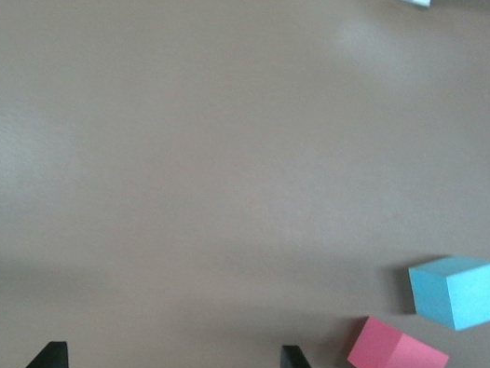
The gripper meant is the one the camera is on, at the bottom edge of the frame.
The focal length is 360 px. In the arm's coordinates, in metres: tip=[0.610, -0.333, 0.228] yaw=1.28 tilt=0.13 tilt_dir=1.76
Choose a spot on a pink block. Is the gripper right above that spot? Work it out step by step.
Pink block: at (401, 362)
Spot straight below the gripper: (164, 278)
Error right in the image ~ 0.237 m
Error up in the image ~ -0.088 m
Image right, in the arm's axes = (cos(yaw), sin(yaw)) = (cos(1.28), sin(1.28)) = (0.287, 0.958)
Image up, in the arm's axes = (-sin(yaw), cos(yaw)) = (-0.958, 0.287)
Move = error right * image right + error up * image up = 0.237 * (0.287, 0.958) + (-0.088) * (-0.958, 0.287) = (0.152, 0.202) m
Target = tip + move = (0.610, -0.333) + (0.152, 0.202) = (0.762, -0.131) m
Length of the move = sqrt(0.152**2 + 0.202**2) = 0.253 m
Lined up (within 0.02 m)? 0.253 >= 0.02, so no
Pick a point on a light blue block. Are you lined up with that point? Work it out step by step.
Light blue block: at (452, 287)
Spot straight below the gripper: (164, 278)
Error right in the image ~ 0.294 m
Error up in the image ~ -0.012 m
Image right, in the arm's axes = (cos(yaw), sin(yaw)) = (cos(1.28), sin(1.28)) = (0.287, 0.958)
Image up, in the arm's axes = (-sin(yaw), cos(yaw)) = (-0.958, 0.287)
Move = error right * image right + error up * image up = 0.294 * (0.287, 0.958) + (-0.012) * (-0.958, 0.287) = (0.096, 0.278) m
Target = tip + move = (0.610, -0.333) + (0.096, 0.278) = (0.706, -0.055) m
Length of the move = sqrt(0.096**2 + 0.278**2) = 0.294 m
Lined up (within 0.02 m)? 0.294 >= 0.02, so no
